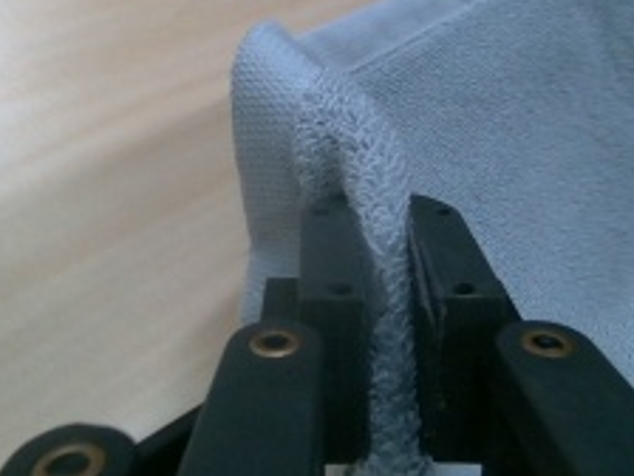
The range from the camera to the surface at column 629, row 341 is 23.2 cm.
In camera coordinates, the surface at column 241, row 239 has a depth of 22.9 cm.
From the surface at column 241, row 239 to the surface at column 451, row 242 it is 14.4 cm.
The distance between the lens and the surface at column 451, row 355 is 7.9 cm.
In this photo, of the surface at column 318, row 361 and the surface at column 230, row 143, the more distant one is the surface at column 230, row 143.
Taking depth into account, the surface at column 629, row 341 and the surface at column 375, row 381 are 17.7 cm apart.
